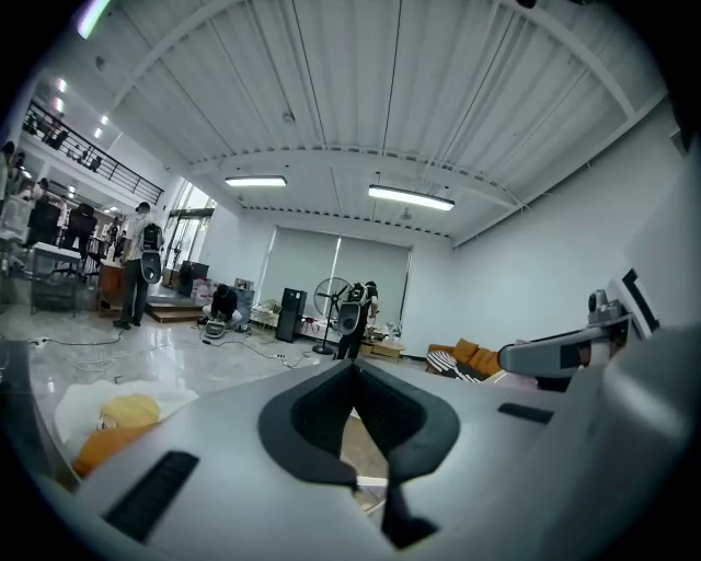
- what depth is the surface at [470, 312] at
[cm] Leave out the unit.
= 263.8
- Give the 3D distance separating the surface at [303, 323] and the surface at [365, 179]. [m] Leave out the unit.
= 3.022
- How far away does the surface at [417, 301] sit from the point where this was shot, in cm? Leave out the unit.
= 342.7
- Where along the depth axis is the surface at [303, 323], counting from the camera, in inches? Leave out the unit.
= 135.9
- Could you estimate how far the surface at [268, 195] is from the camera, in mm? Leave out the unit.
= 3117
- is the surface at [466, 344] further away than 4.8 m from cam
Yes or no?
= no
